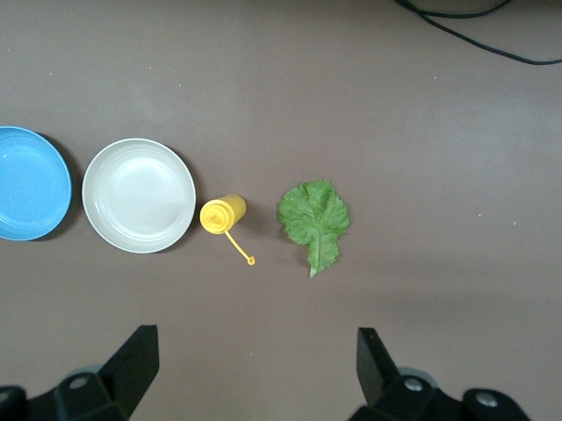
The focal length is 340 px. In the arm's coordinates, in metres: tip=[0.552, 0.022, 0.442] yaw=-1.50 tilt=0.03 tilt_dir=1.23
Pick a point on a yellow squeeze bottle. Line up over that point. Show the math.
Yellow squeeze bottle: at (221, 212)
Going straight down, the gripper lands at: (282, 220)
Error right in the picture ≈ -0.077 m
Error up in the picture ≈ 0.031 m
Picture right, in the arm's axes = (cos(yaw), sin(yaw)) = (cos(-1.50), sin(-1.50)) = (0.071, -0.997)
Picture up, in the arm's axes = (-sin(yaw), cos(yaw)) = (0.997, 0.071)
Move = error right · picture right + error up · picture up = -0.077 · (0.071, -0.997) + 0.031 · (0.997, 0.071) = (0.025, 0.079) m
New position = tip + move = (0.552, 0.022) + (0.025, 0.079) = (0.577, 0.101) m
Distance to move = √(0.025² + 0.079²) = 0.083 m
Lined up to begin with (within 0.02 m)? 0.083 ≥ 0.02, so no
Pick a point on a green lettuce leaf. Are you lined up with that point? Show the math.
Green lettuce leaf: at (313, 215)
Going straight down, the gripper lands at: (282, 220)
Error right in the picture ≈ 0.052 m
Error up in the picture ≈ 0.010 m
Picture right, in the arm's axes = (cos(yaw), sin(yaw)) = (cos(-1.50), sin(-1.50)) = (0.071, -0.997)
Picture up, in the arm's axes = (-sin(yaw), cos(yaw)) = (0.997, 0.071)
Move = error right · picture right + error up · picture up = 0.052 · (0.071, -0.997) + 0.010 · (0.997, 0.071) = (0.014, -0.051) m
New position = tip + move = (0.552, 0.022) + (0.014, -0.051) = (0.566, -0.029) m
Distance to move = √(0.014² + (-0.051)²) = 0.053 m
Lined up (within 0.02 m)? 0.053 ≥ 0.02, so no
